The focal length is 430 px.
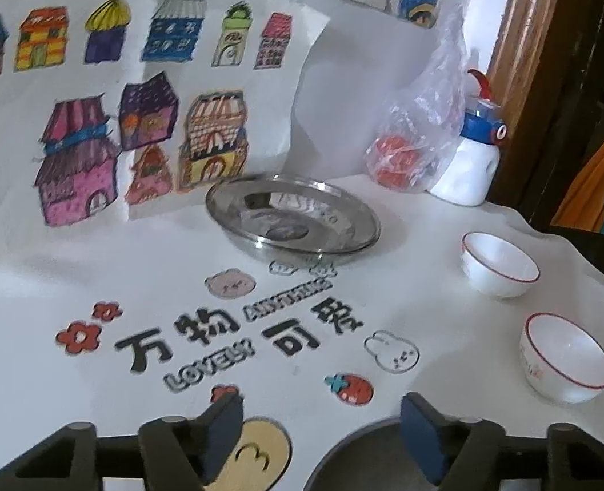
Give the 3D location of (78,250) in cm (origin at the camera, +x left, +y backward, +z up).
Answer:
(18.8, -32.5, 0.1)

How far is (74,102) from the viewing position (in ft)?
0.962

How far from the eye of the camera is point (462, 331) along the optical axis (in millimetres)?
331

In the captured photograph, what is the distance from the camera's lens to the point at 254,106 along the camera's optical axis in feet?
1.409

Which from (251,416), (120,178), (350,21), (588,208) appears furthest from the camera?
(588,208)

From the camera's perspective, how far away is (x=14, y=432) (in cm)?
17.5

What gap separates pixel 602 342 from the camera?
359mm

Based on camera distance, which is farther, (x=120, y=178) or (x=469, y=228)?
(x=469, y=228)

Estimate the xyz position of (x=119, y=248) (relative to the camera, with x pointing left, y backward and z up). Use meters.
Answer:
(0.154, -0.338, 0.000)

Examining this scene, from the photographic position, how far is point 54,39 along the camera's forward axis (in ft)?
0.830

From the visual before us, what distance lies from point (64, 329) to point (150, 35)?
0.778 feet

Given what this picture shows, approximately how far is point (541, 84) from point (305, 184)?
0.466 metres

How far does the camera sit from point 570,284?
0.452 meters

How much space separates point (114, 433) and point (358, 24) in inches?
19.11

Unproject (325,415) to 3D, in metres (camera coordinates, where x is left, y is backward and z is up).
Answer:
(-0.013, -0.236, -0.099)

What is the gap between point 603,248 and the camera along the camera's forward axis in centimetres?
103.8

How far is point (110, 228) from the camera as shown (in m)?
0.363

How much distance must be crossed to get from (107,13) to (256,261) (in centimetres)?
24.5

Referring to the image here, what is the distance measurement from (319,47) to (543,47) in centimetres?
37.0

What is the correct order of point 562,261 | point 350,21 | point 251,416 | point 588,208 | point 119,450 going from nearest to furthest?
point 119,450, point 251,416, point 350,21, point 562,261, point 588,208

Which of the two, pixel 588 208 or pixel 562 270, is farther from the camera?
pixel 588 208

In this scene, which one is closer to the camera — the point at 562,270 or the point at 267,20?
the point at 267,20

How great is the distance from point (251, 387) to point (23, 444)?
14.0 cm
